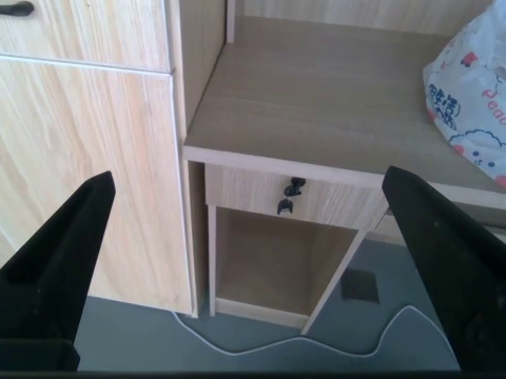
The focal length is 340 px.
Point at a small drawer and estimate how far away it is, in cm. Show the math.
Location: (335, 204)
Edges: (206, 184), (383, 211)
Size in the image = sqrt((383 - 206)^2 + (211 - 184)^2) = 179 px
Physical size ≈ 29.2 cm
Depth = focal length * physical size / size in the image = 340 * 29.2 / 179 = 55.5 cm
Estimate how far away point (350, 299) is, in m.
1.104
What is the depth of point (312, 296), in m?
0.950
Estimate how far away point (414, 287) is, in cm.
112.3
